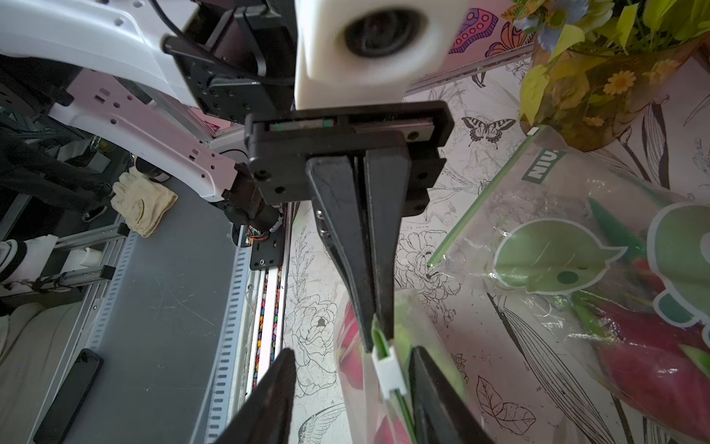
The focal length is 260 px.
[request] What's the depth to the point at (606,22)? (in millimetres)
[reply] 293 mm, roughly.
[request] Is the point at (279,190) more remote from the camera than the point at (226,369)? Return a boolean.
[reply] False
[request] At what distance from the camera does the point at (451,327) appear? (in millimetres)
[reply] Looks like 368 mm.
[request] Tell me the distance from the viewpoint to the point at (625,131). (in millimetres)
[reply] I'd estimate 395 mm.
